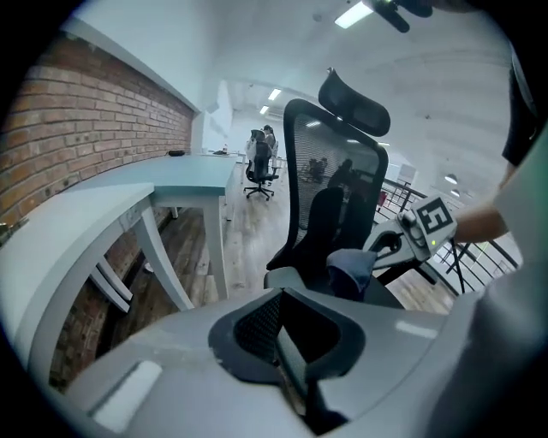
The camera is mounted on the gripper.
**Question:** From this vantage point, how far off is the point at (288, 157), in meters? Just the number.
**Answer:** 0.33

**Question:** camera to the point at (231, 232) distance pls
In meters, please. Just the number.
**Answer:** 1.40

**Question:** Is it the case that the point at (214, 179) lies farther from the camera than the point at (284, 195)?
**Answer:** Nope.

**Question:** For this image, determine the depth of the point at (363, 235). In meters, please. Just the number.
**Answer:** 0.54

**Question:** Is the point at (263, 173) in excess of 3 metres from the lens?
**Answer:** Nope.

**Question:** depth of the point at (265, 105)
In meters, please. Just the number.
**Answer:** 3.42

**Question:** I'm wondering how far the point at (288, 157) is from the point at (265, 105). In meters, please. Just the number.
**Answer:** 4.98

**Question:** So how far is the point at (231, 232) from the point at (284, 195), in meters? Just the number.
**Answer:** 1.88

